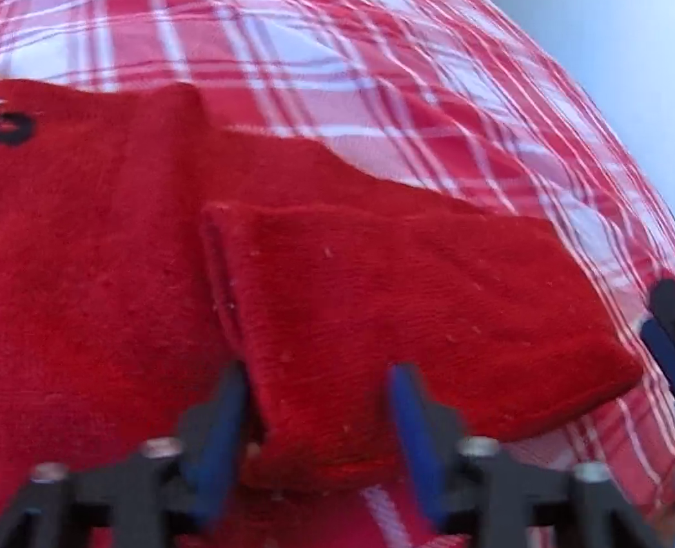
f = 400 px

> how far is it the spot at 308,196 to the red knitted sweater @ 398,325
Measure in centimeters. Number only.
6.8
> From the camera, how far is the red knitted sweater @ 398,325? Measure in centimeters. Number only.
13.2
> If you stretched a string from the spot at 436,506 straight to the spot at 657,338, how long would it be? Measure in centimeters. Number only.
20.4
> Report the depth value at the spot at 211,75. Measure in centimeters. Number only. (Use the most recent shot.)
19.1
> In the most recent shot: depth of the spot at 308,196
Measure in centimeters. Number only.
16.5
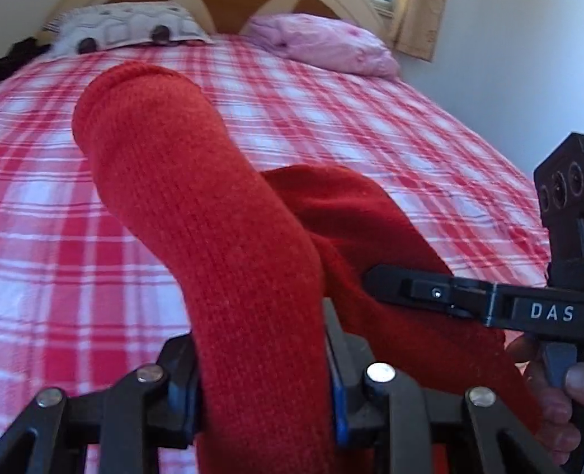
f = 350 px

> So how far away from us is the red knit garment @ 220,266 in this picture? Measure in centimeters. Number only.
10.0
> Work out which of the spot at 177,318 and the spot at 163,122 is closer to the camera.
spot at 163,122
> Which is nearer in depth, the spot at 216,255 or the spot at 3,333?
spot at 216,255
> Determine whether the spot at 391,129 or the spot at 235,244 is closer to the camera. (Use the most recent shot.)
spot at 235,244
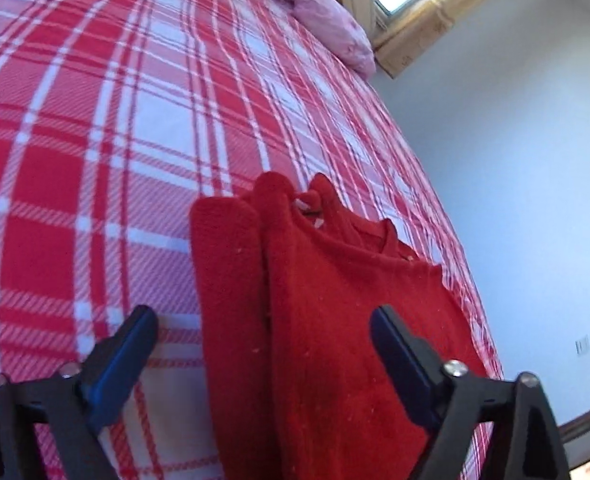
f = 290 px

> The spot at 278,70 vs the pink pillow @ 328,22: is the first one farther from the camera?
nope
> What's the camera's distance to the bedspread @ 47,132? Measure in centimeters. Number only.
10.0
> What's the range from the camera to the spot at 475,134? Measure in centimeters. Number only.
158.5
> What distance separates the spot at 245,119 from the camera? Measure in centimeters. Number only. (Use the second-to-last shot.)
62.9
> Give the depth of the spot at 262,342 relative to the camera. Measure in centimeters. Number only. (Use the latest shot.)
10.3
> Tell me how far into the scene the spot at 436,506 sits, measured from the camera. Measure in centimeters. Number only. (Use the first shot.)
6.6
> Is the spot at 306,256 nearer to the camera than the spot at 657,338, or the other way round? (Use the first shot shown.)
spot at 306,256
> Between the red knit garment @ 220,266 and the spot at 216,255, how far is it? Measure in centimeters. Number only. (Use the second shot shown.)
0.4
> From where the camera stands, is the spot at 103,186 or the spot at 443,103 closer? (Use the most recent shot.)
spot at 103,186
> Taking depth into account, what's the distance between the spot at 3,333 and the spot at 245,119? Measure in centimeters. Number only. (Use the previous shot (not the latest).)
55.0
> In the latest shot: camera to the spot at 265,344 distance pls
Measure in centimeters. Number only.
10.3
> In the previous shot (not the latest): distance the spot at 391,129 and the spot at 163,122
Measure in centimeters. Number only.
74.3
